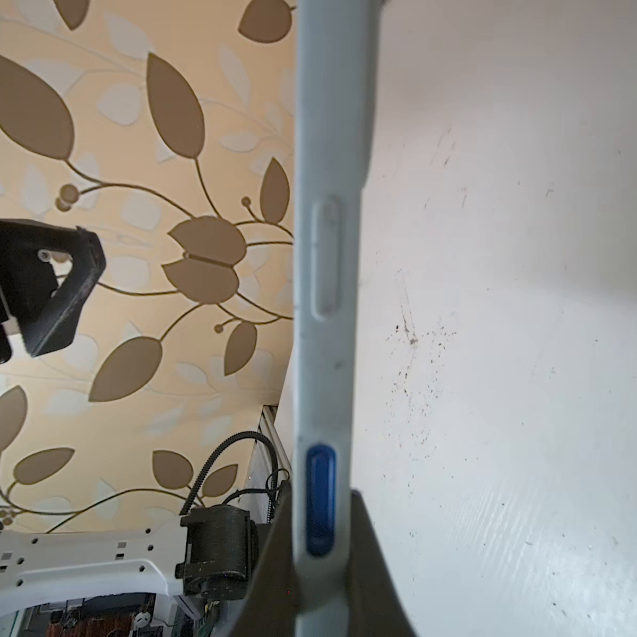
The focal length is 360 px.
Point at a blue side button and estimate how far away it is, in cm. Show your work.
Position in the image: (319, 454)
Edges: (320, 444), (320, 556)
Apparent span = 556 - 444 = 112 px
Actual span ≈ 2.2 cm
Distance from the camera = focal length * actual span / apparent span = 360 * 2.2 / 112 = 7.1 cm
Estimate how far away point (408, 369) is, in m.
0.337
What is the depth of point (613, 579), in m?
0.170
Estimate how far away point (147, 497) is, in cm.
73.3
